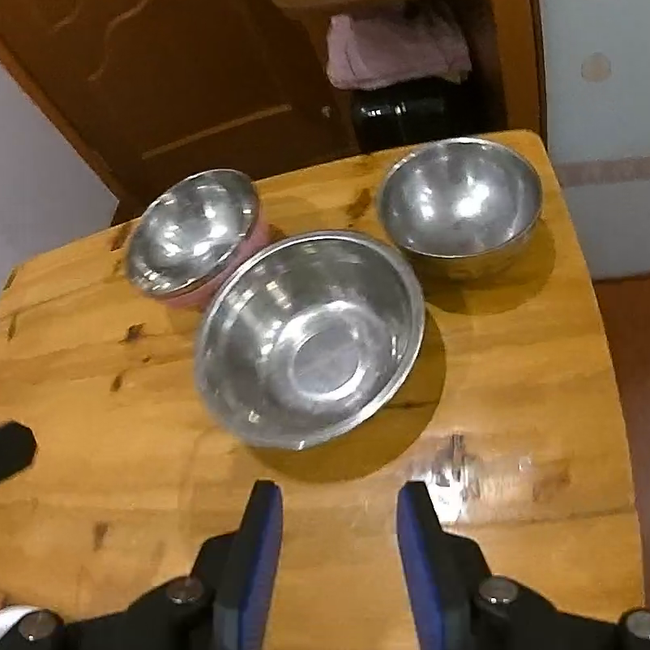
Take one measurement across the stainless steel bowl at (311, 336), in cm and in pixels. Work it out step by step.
Physical span ≈ 15.0 cm
Edges: (216, 418), (402, 259)
Apparent span = √((402 - 216)² + (418 - 259)²) = 245 px
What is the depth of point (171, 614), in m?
0.070
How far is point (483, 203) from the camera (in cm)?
31.7
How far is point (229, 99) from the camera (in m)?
1.283
